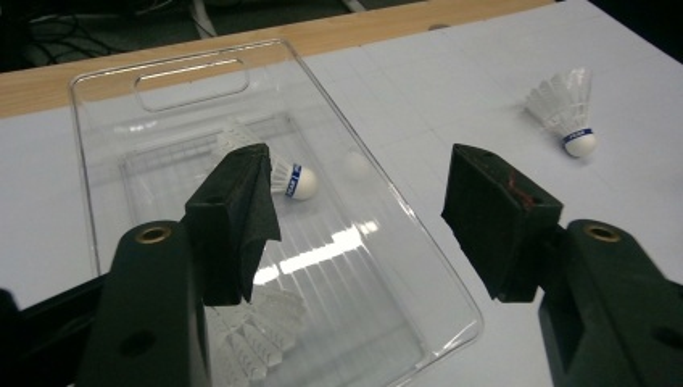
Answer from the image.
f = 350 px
Euclidean point 87,134–the box at 331,282 ... 19cm
Euclidean distance point 533,41 to point 360,324 ... 44cm
depth of the box at 331,282 ... 25cm
point 360,324 vs point 533,41 nearer ... point 360,324
farther of point 429,191 and point 87,134 ... point 429,191
point 585,345 depth estimate ... 6cm
